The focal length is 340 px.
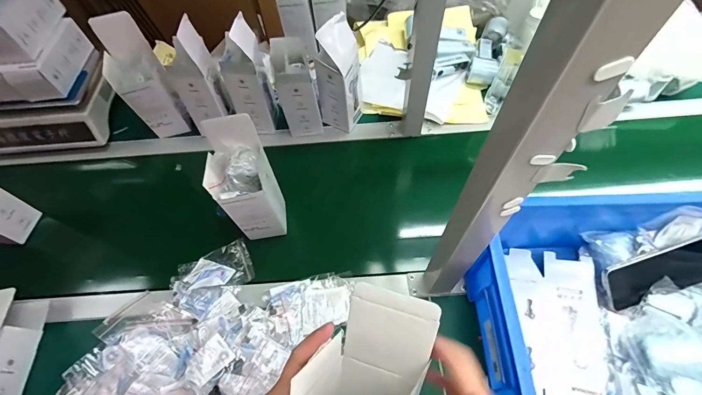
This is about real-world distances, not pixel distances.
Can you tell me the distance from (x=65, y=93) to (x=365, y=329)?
2.524 feet

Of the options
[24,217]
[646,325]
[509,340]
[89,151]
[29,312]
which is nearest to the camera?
[509,340]

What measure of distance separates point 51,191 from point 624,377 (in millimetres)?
1247

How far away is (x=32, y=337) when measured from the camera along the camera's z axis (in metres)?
0.553

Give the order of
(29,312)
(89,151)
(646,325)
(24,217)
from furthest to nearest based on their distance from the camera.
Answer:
1. (89,151)
2. (24,217)
3. (29,312)
4. (646,325)

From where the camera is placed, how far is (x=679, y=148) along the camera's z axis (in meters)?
1.228

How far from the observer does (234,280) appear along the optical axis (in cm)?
59.5

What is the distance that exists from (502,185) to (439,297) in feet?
1.199

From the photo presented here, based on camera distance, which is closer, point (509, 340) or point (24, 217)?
point (509, 340)

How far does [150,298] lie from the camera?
57.9cm

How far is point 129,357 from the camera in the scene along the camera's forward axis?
0.498m

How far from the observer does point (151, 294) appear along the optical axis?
0.585m

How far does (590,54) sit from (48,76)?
844 millimetres

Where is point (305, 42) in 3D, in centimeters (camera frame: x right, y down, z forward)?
(-10.8, -36.9, 80.8)

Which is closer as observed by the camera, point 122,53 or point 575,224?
point 575,224

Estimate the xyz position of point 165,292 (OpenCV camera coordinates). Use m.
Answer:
(-0.324, 0.167, 0.595)

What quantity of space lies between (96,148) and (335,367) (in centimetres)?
75.2

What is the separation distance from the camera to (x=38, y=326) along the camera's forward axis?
565 mm

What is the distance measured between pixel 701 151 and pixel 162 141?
1.728m

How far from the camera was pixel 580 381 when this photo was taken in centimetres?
46.5

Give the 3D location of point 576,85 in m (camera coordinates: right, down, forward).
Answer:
(0.123, -0.061, 0.185)

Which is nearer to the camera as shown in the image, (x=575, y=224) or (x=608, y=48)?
(x=608, y=48)

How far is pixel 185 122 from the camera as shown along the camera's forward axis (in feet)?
2.577
